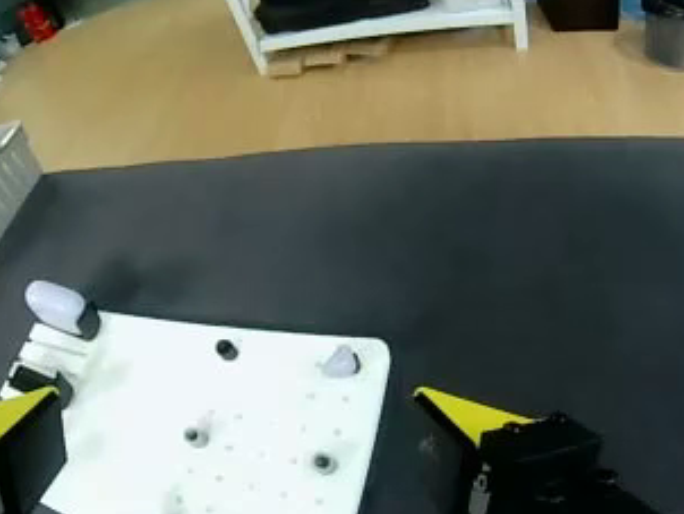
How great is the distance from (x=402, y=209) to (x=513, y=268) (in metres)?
0.10

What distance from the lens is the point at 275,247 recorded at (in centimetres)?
35.7

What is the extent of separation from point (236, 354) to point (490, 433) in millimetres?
230

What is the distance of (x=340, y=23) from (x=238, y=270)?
5.842ft

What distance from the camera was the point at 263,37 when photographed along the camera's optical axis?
193.5 centimetres

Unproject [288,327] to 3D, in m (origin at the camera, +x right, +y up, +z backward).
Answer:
(-0.034, -0.046, -0.312)

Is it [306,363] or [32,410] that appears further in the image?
[306,363]

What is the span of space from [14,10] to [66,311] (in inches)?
188.03

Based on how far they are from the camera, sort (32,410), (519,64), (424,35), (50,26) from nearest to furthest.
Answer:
(32,410), (519,64), (424,35), (50,26)

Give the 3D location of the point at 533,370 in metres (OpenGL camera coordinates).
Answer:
(0.111, -0.064, -0.255)

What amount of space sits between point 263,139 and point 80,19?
11.185 feet

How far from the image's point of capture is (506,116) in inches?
59.05

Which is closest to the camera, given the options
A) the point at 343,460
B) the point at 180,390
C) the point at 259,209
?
the point at 343,460

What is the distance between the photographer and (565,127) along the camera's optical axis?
1401mm

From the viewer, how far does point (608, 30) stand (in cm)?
166.2

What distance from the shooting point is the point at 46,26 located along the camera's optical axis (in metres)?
3.50

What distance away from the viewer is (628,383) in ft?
0.76

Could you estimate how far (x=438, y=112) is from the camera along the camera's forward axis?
1.59 m

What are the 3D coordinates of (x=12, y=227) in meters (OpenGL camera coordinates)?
(-0.388, 0.032, -0.473)

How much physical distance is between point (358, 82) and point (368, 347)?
169.8 cm

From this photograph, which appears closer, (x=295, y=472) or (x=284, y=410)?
(x=295, y=472)

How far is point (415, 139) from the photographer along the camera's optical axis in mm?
1539

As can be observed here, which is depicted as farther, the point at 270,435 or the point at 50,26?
the point at 50,26
